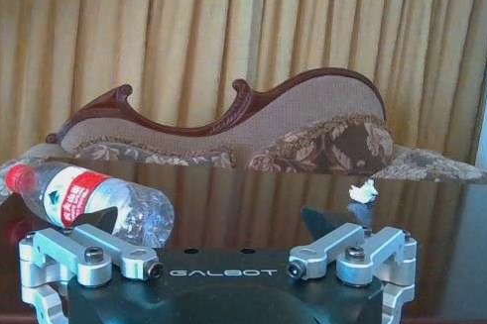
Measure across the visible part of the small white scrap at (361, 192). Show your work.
True size ~ 3.8 cm
Opposite edges: (350, 197), (374, 188)
Size in pixels = sqrt((374 - 350)**2 + (197 - 188)**2) = 26 px
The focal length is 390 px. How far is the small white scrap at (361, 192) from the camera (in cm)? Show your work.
Depth = focal length * true size / size in pixels = 390 * 3.8 / 26 = 57.0 cm
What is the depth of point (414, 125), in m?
2.63
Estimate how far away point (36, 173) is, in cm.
41.3
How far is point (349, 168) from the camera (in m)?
1.72
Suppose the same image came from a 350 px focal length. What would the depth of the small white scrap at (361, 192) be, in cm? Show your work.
Depth = focal length * true size / size in pixels = 350 * 3.8 / 26 = 51.2 cm
